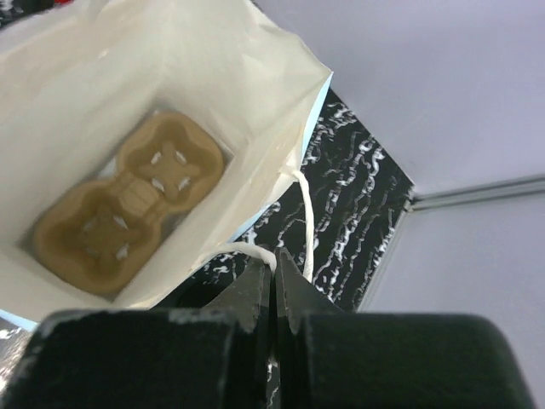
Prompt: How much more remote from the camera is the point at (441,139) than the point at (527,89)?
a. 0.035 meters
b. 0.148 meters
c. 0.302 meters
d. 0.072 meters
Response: b

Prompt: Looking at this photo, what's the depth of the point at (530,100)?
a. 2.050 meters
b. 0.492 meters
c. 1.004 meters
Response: b

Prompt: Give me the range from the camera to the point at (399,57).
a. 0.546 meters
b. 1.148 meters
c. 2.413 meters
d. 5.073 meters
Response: a

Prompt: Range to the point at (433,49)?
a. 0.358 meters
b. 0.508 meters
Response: b

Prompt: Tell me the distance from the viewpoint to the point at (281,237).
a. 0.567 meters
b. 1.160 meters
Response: a

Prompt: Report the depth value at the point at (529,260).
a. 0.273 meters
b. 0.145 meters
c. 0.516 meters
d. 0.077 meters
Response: c

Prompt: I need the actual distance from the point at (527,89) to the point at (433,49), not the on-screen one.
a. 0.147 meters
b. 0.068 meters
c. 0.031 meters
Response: a

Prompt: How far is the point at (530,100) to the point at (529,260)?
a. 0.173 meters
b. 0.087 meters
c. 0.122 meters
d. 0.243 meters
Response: d

